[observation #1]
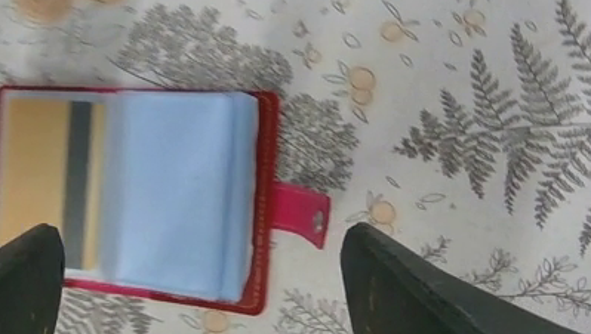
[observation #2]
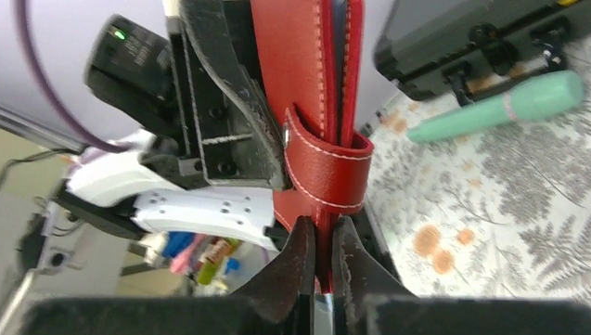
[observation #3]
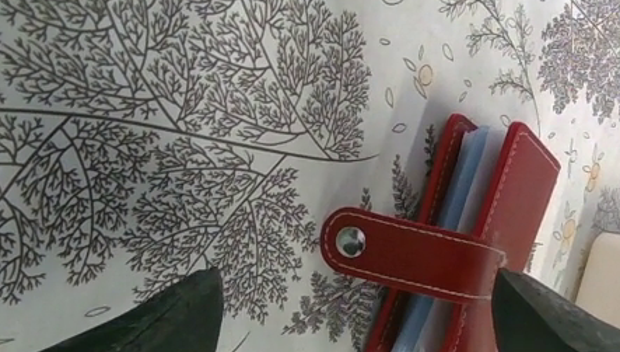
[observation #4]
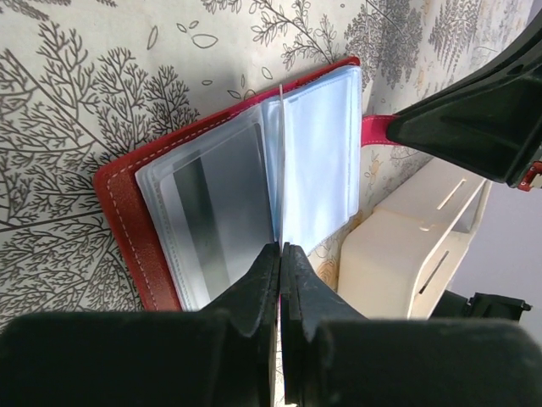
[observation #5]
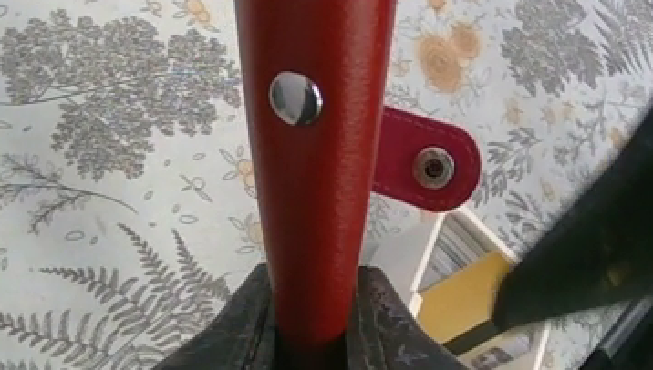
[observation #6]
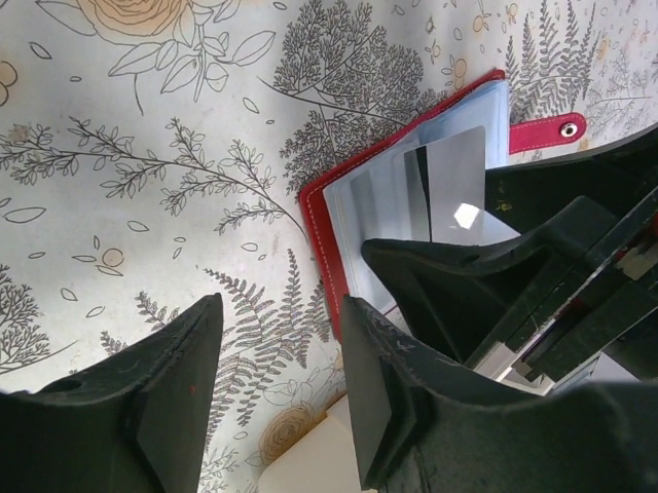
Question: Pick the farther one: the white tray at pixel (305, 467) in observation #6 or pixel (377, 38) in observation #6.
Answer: the white tray at pixel (305, 467) in observation #6

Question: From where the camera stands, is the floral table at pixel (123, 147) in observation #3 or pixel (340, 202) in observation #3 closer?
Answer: the floral table at pixel (123, 147) in observation #3

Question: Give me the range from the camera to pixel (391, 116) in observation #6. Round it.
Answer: about 22 cm

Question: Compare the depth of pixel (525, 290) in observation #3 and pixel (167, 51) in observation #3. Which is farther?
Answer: pixel (167, 51) in observation #3

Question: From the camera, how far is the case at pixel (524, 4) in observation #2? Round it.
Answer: about 41 cm

